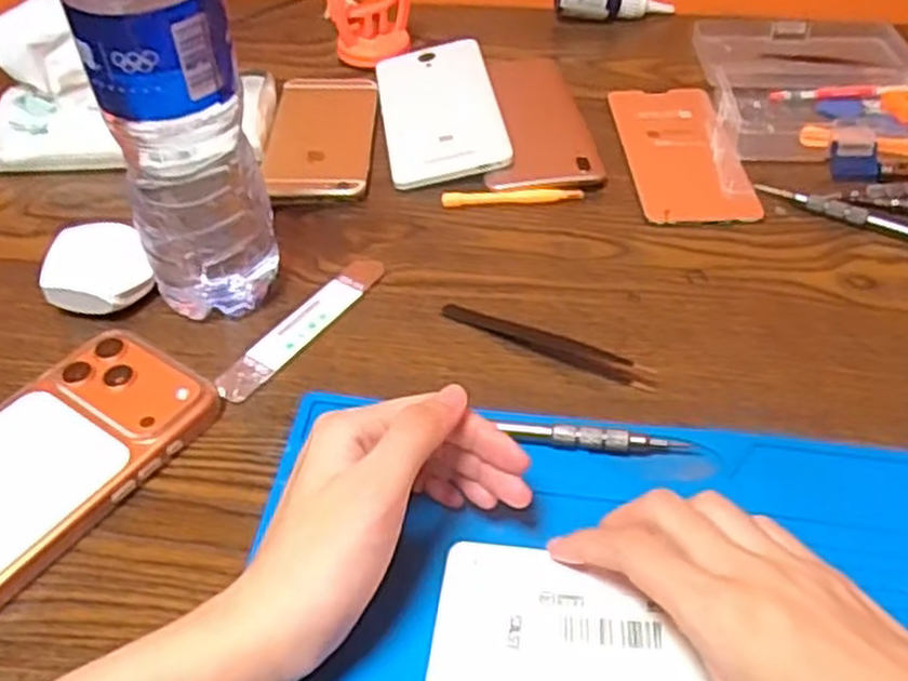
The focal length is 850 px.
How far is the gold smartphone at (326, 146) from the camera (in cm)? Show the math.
Opposite edges: (320, 79), (320, 198)
Real size across the line of sight ≈ 7.7 cm
Apparent size = 198 - 79 = 119 px
Distance from the camera = focal length · real size / apparent size = 850 · 7.7 / 119 = 55.0 cm
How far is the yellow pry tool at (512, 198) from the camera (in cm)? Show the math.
Opposite edges: (440, 200), (584, 196)
Real size across the line of sight ≈ 8.6 cm
Apparent size = √((584 - 440)² + (200 - 196)²) = 144 px
Distance from the camera = focal length · real size / apparent size = 850 · 8.6 / 144 = 50.8 cm
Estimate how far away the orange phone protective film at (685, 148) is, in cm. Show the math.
Opposite edges: (608, 94), (763, 216)
Real size across the line of sight ≈ 12.6 cm
Apparent size = √((763 - 608)² + (216 - 94)²) = 197 px
Distance from the camera = focal length · real size / apparent size = 850 · 12.6 / 197 = 54.4 cm
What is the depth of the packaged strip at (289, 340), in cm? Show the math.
Opposite edges: (221, 398), (378, 261)
Real size across the line of sight ≈ 10.8 cm
Apparent size = √((378 - 221)² + (398 - 261)²) = 208 px
Distance from the camera = focal length · real size / apparent size = 850 · 10.8 / 208 = 44.1 cm
